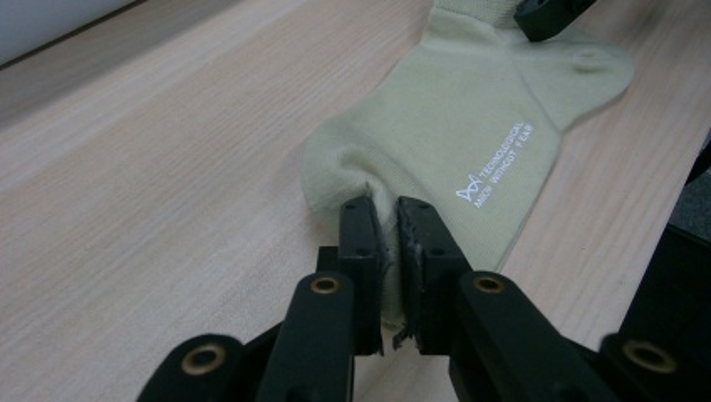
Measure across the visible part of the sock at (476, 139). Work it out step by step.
Actual span: about 8.1 cm
Opposite edges: (386, 77), (540, 184)
Apparent span = sqrt((540 - 386)^2 + (184 - 77)^2) = 188 px
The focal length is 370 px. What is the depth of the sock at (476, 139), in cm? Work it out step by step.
Depth = focal length * actual span / apparent span = 370 * 8.1 / 188 = 15.9 cm
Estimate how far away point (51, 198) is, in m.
0.128
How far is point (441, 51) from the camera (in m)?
0.178
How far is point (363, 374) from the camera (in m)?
0.109
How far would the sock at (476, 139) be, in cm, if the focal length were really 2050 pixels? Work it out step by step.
Depth = focal length * actual span / apparent span = 2050 * 8.1 / 188 = 88.3 cm
